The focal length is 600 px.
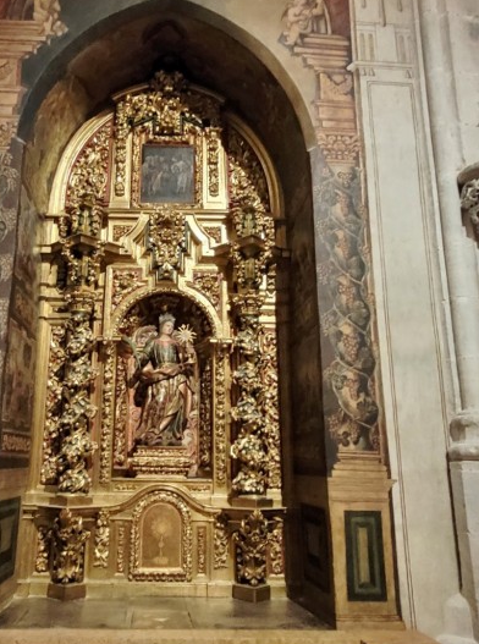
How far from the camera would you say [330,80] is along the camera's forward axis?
15.3ft

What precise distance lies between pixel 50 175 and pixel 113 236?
2.62ft

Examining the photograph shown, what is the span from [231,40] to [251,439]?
3.32 m

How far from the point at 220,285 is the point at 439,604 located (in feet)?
9.86

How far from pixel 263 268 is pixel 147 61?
7.48ft

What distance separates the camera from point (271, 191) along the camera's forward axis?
18.6ft

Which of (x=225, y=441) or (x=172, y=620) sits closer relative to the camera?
(x=172, y=620)

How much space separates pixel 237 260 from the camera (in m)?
5.37

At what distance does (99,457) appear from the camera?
5.21 m

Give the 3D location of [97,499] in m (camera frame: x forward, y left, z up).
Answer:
(5.07, 1.22, -1.49)

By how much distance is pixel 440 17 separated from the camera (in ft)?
15.2

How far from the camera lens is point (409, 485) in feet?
13.4

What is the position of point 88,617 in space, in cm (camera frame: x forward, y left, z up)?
(408, 103, -200)

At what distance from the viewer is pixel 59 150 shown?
550 cm

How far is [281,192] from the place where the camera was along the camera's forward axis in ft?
18.5

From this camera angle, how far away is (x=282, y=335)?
541cm

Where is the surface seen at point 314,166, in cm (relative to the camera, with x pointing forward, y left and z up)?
(455, -54, 116)

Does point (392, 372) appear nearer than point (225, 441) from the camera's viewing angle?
Yes

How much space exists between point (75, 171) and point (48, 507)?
3054 millimetres

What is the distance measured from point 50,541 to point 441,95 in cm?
456
